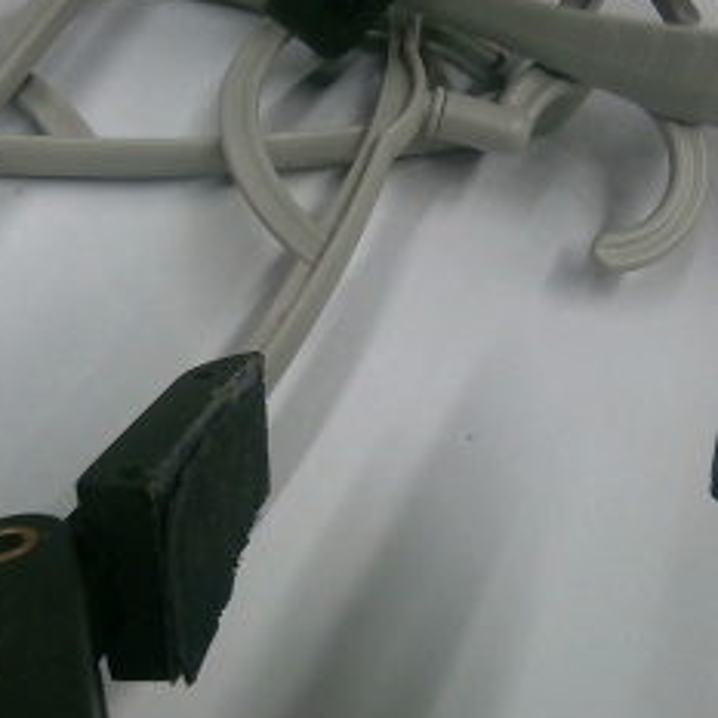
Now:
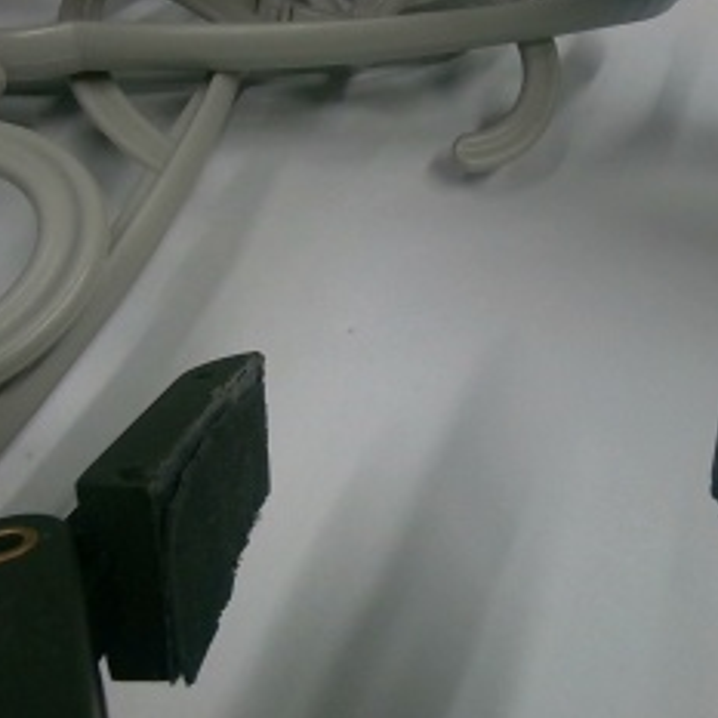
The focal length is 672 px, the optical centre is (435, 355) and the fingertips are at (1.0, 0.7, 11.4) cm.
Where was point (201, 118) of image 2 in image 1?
[354, 212]
